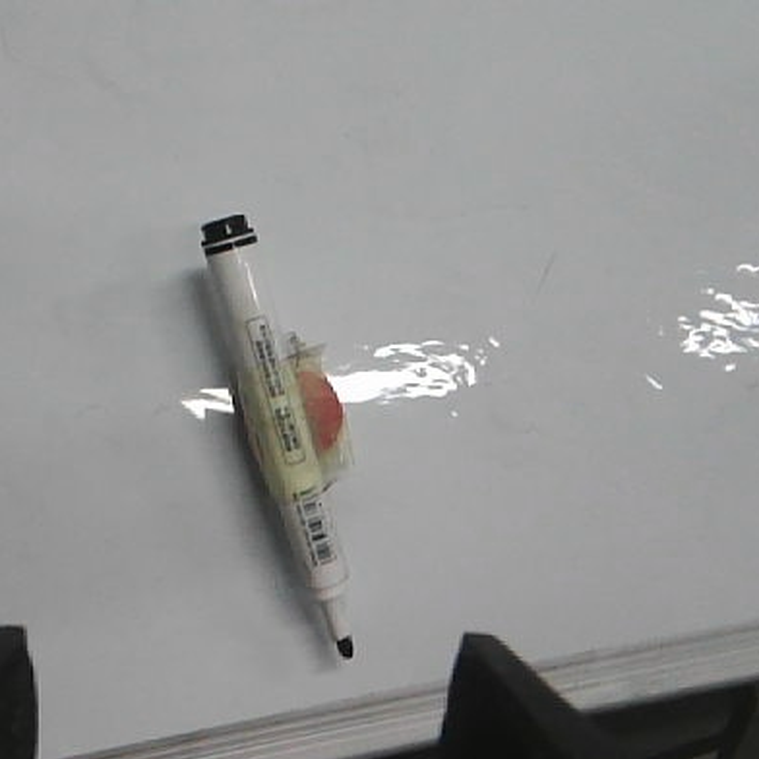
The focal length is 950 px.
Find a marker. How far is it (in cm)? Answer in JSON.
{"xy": [268, 397], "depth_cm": 26.9}
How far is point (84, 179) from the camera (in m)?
0.280
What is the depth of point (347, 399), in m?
0.297
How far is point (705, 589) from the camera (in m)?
0.319
